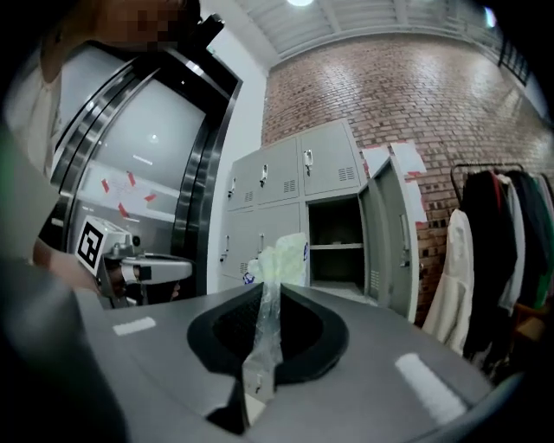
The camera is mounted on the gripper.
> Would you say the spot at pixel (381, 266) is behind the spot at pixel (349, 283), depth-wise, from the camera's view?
no
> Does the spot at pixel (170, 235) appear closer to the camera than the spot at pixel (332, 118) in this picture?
yes
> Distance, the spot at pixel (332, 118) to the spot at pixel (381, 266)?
141.2 centimetres
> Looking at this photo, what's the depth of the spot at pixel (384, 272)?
30.7 centimetres
